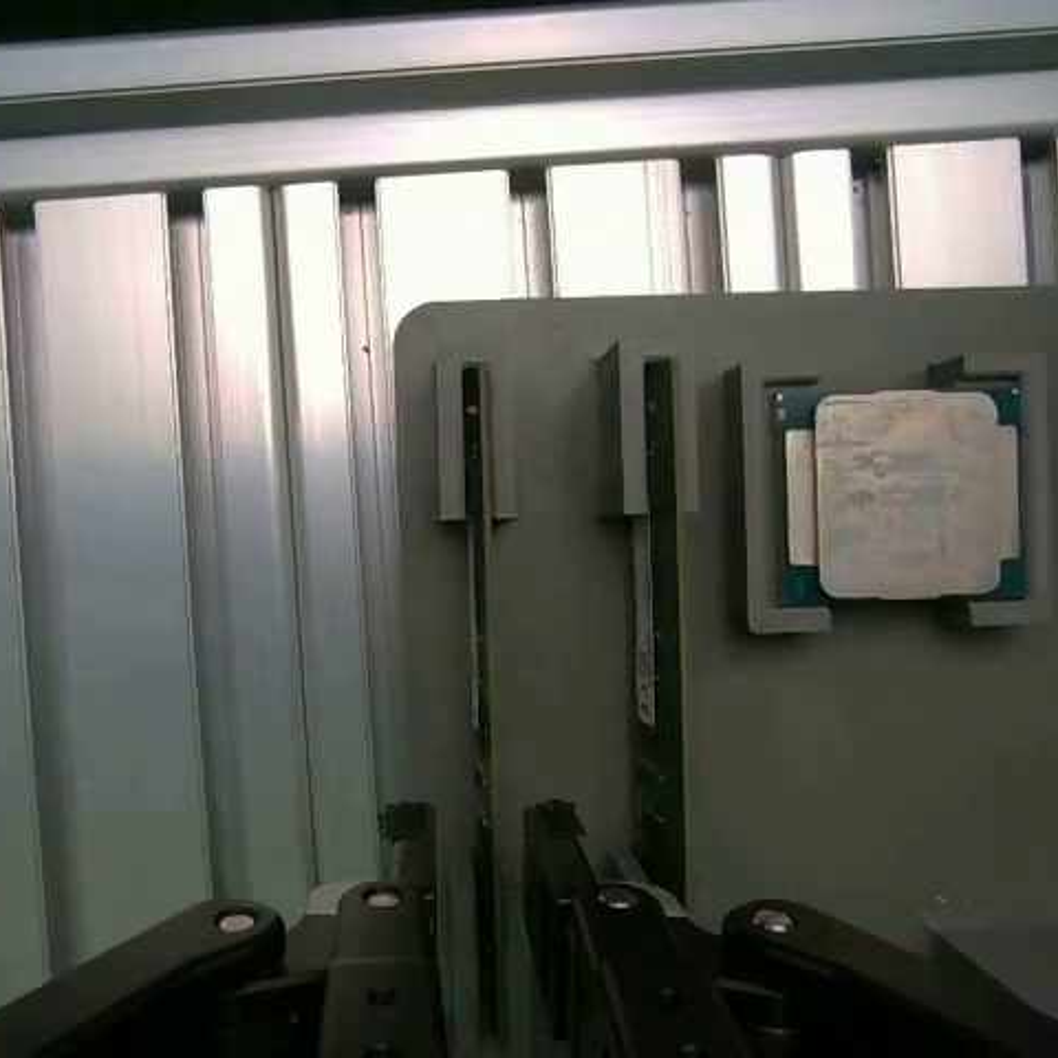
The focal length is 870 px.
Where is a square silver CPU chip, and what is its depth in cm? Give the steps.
Position in the image: (918, 463)
Edges: (915, 391), (915, 598)
Size in pixels = 598 − 391 = 207 px
Real size ≈ 4.3 cm
Depth = focal length × real size ÷ size in pixels = 870 × 4.3 ÷ 207 = 18.1 cm
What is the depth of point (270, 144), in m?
0.204
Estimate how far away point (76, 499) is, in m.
0.204
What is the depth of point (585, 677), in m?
0.192
